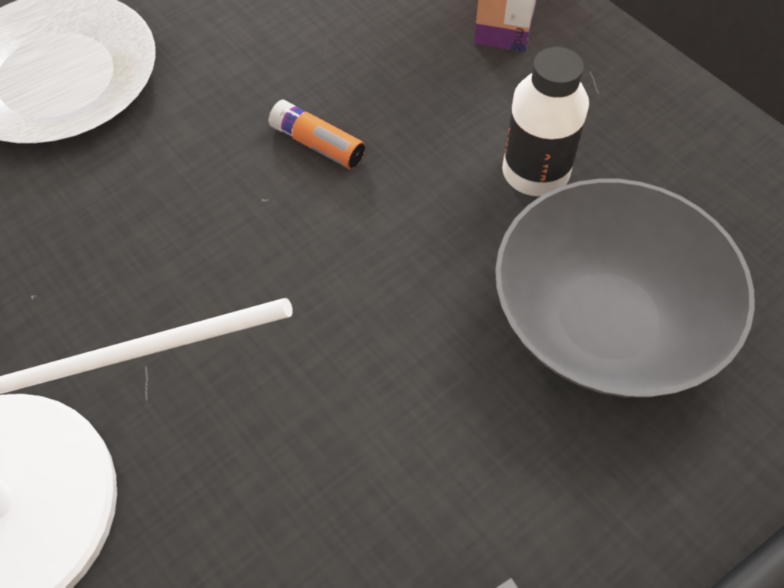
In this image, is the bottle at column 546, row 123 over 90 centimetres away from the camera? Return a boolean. False
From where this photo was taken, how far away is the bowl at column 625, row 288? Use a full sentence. Relative to the camera, the bowl at column 625, row 288 sits at a depth of 57.0 centimetres.
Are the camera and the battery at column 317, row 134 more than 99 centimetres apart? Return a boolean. False
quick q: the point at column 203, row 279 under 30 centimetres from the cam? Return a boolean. False
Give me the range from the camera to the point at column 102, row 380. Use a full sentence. The point at column 102, row 380 sits 54.2 centimetres from the camera.
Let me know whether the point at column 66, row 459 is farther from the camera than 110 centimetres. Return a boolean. False
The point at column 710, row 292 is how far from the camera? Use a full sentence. The distance from the camera to the point at column 710, row 292 comes out to 54.6 centimetres.
